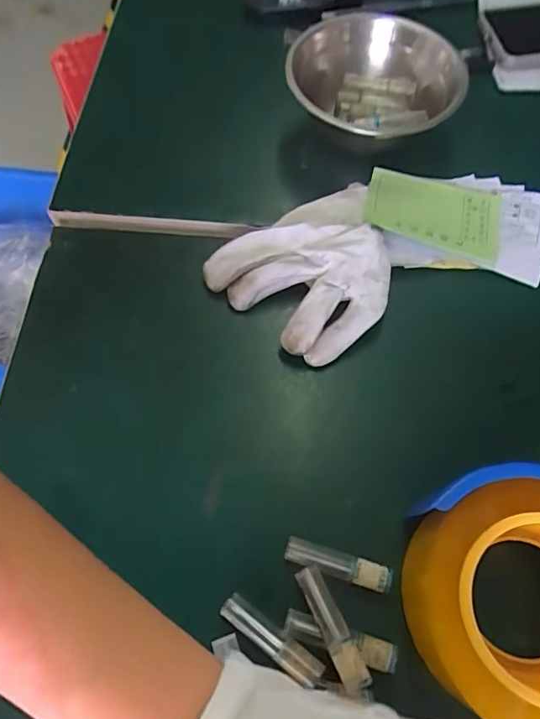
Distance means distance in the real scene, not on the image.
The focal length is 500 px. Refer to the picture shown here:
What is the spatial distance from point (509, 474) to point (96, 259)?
0.294 meters

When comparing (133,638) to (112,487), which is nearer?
(133,638)

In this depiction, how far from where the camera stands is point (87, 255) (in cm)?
35.4

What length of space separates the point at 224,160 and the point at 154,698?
0.554 meters

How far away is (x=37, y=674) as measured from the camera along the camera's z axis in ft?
0.528

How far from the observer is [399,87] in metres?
0.385

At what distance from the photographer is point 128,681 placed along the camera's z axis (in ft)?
0.540

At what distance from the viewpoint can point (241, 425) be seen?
296 millimetres

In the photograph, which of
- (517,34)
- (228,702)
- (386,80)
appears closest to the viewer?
(228,702)

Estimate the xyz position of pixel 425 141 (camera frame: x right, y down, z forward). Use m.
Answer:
(0.115, -0.162, 0.367)

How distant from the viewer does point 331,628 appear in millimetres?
242

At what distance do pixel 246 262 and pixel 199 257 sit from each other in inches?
1.53

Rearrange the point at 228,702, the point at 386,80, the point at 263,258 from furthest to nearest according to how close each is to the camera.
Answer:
the point at 386,80 → the point at 263,258 → the point at 228,702

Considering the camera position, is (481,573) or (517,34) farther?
(517,34)

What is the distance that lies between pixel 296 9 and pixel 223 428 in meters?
0.385

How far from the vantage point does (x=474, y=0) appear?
46.0 cm

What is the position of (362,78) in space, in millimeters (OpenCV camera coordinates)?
(72, -219, 386)

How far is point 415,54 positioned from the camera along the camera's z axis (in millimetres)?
364

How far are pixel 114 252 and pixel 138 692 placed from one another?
0.908 feet

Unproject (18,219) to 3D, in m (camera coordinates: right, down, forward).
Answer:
(-0.352, -0.197, 0.699)

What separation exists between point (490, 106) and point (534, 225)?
0.396 ft

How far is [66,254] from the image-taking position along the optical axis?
0.353 meters

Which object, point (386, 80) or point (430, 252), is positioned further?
point (386, 80)
